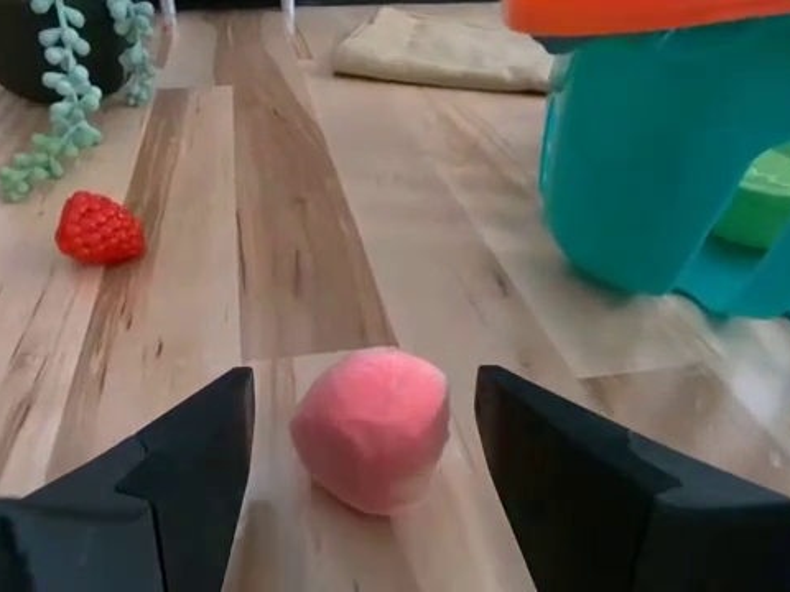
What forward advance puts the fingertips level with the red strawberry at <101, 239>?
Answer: Approx. 68 millimeters.
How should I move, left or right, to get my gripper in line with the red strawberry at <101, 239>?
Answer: left
